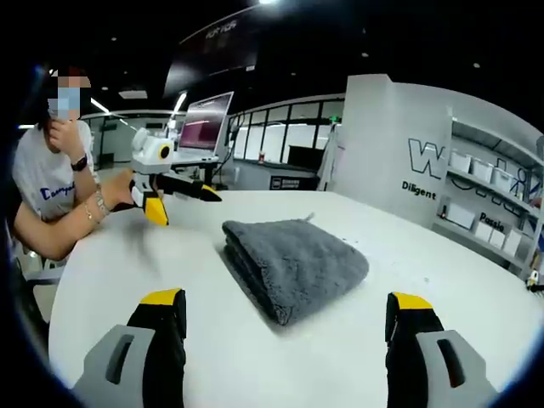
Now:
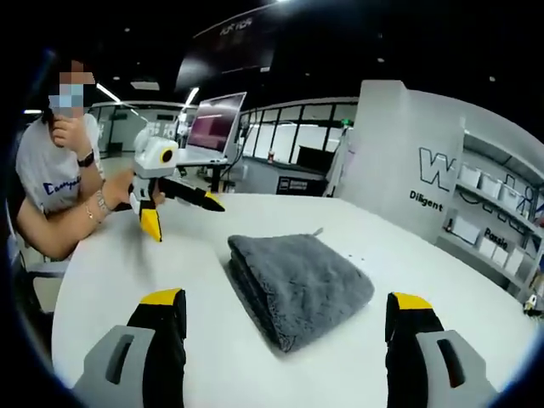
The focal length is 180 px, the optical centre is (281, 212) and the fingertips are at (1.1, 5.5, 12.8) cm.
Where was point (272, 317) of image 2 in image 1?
[267, 290]
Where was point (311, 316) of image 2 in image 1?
[306, 288]
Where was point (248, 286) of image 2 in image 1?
[243, 265]
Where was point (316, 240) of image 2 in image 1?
[308, 223]
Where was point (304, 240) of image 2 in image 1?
[296, 224]
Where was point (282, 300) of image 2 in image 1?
[277, 273]
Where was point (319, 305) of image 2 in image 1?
[313, 278]
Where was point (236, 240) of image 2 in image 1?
[229, 225]
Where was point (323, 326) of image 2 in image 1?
[319, 298]
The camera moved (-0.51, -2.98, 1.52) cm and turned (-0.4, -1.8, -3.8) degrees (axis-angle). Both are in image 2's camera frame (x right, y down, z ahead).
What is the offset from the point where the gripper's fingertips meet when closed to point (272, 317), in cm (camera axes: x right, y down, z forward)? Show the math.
In image 1: (267, 290)
Lens distortion: too large to triangulate
Depth: about 17.0 cm
Right of the camera: about -1.0 cm
Down from the camera: about 11.3 cm
Offset = (right, down, depth) - fingertips = (-1.0, 11.3, 17.0) - (1.1, 5.5, 12.8) = (-2.1, 5.8, 4.2) cm
Would the fingertips close on that exact spot? no
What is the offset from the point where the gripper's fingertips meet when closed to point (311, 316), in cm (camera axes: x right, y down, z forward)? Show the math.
In image 1: (306, 288)
Lens distortion: too large to triangulate
Depth: about 17.6 cm
Right of the camera: about 3.3 cm
Down from the camera: about 11.7 cm
Offset = (right, down, depth) - fingertips = (3.3, 11.7, 17.6) - (1.1, 5.5, 12.8) = (2.2, 6.2, 4.8) cm
Would the fingertips close on that exact spot? no
